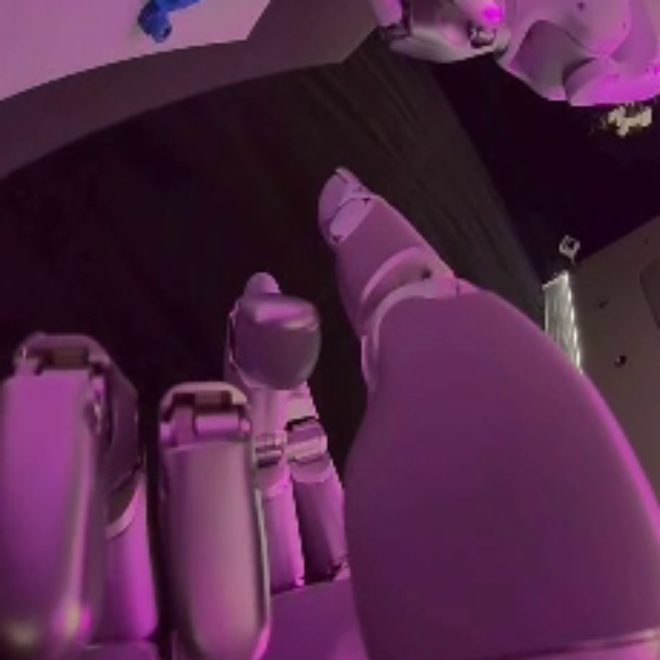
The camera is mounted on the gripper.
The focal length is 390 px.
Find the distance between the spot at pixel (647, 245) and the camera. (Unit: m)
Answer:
1.959 m
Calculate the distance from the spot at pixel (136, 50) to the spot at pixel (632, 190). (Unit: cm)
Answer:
291.1 cm
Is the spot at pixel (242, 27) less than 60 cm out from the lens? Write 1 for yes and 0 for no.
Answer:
1
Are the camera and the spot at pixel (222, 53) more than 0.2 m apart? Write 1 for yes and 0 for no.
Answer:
1
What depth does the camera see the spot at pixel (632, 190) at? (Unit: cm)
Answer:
206.5 cm
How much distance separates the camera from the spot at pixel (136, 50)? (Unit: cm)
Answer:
26.7 cm
